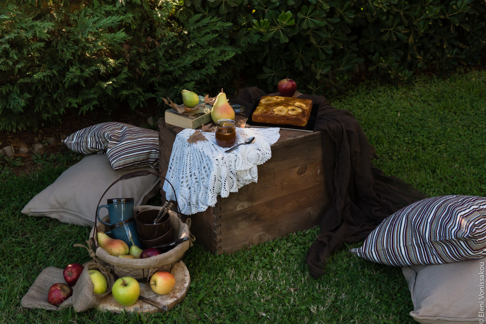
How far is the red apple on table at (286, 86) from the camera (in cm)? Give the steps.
Endpoints: (277, 87), (296, 87)
Physical size ≈ 16.1 cm
Size in the image = 296 - 277 = 19 px
Focal length ≈ 430 px
Depth = focal length · physical size / size in the image = 430 · 16.1 / 19 = 364.4 cm
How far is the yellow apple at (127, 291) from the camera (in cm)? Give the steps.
Endpoints: (125, 276), (125, 305)
Physical size ≈ 16.9 cm
Size in the image = 305 - 276 = 29 px
Depth = focal length · physical size / size in the image = 430 · 16.9 / 29 = 250.6 cm
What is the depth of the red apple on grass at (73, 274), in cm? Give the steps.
Endpoints: (79, 263), (68, 284)
Physical size ≈ 14.6 cm
Size in the image = √((79 - 68)² + (284 - 263)²) = 24 px
Depth = focal length · physical size / size in the image = 430 · 14.6 / 24 = 261.6 cm
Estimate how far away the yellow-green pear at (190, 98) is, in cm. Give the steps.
Endpoints: (189, 90), (189, 107)
Physical size ≈ 12.3 cm
Size in the image = 107 - 90 = 17 px
Depth = focal length · physical size / size in the image = 430 · 12.3 / 17 = 311.1 cm
